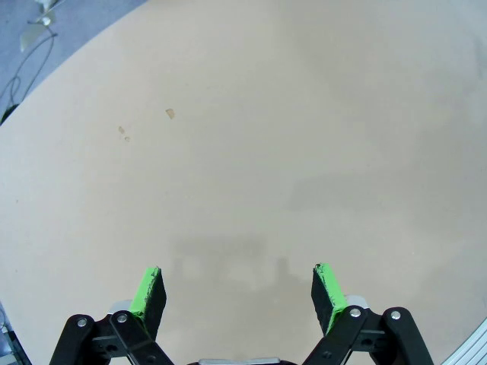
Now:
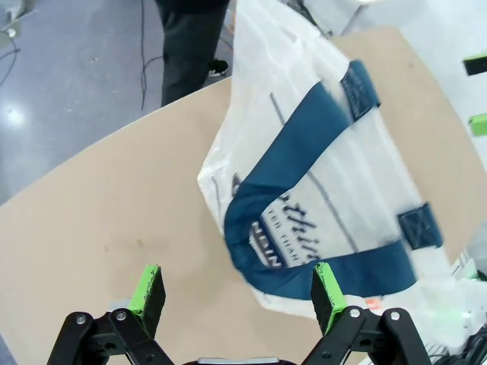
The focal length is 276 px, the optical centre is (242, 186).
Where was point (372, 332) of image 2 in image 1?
on the gripper
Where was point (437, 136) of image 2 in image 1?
out of view
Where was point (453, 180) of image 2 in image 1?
out of view
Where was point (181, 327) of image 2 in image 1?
[232, 243]
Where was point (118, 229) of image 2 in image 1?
[138, 101]
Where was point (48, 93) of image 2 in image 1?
hidden
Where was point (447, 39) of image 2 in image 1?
out of view
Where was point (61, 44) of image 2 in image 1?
[98, 16]
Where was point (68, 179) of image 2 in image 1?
[81, 62]
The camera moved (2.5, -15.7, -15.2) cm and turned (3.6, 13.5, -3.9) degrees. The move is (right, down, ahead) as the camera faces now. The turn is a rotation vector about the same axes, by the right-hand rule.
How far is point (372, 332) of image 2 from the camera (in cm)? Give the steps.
Same point in image 1: it moves with the camera, so can't triangulate
Depth ≈ 8.6 cm
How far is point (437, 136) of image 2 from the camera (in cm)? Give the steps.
Same point in image 1: out of view, so can't triangulate
Depth ≈ 54.7 cm
